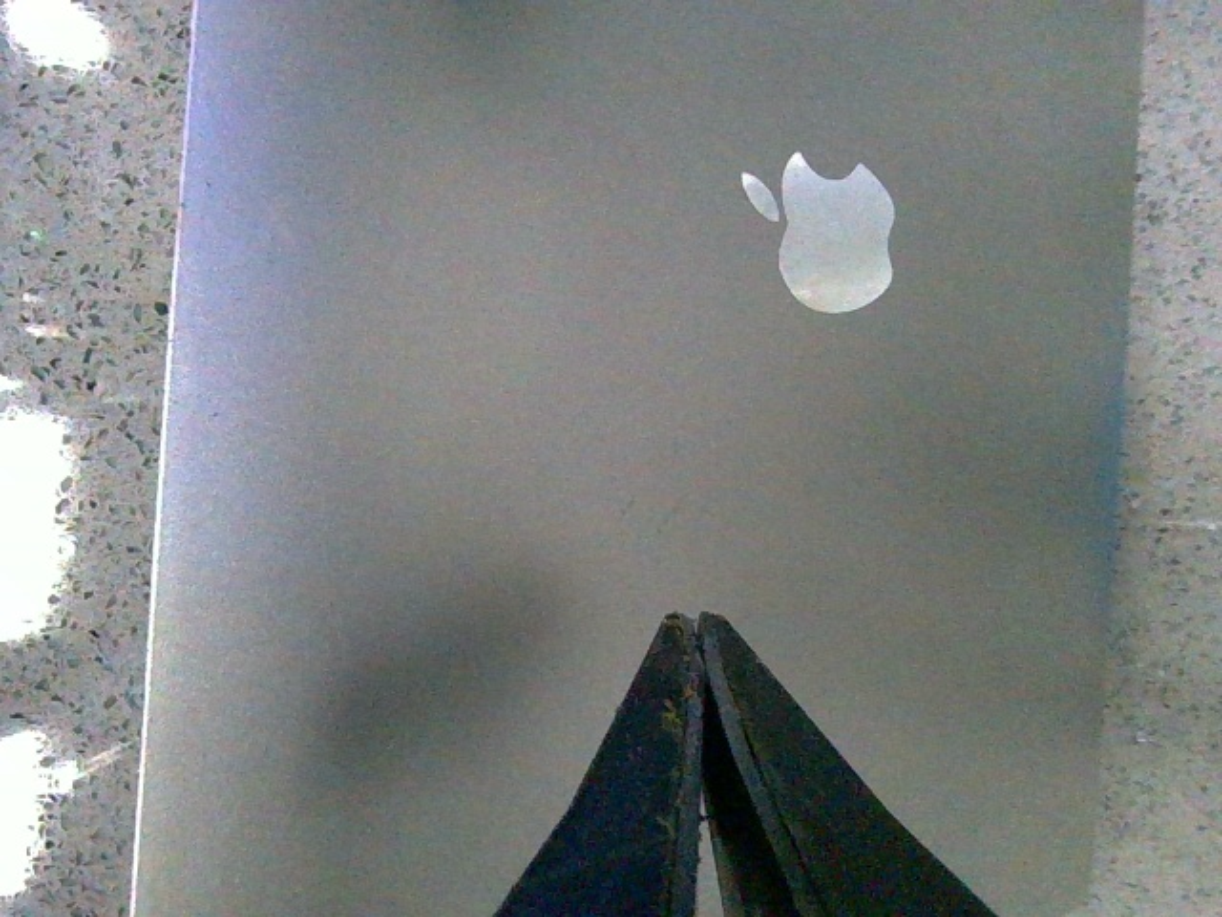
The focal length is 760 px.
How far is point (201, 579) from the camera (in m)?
0.150
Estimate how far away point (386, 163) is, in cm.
15.0
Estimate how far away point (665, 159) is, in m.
0.165
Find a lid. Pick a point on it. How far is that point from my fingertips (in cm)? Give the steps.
Where the fingertips would meet: pixel (671, 638), depth ≈ 10.0 cm
Lid: pixel (575, 383), depth ≈ 15.7 cm
Ahead = object depth - fingertip depth = 15.7 - 10.0 = 5.7 cm
Right of the fingertips ≈ -1.5 cm
Down from the fingertips ≈ -4.0 cm
Total distance = sqrt(ahead^2 + right^2 + down^2) = sqrt(5.7^2 + (-1.5)^2 + (-4.0)^2) = 7.1 cm
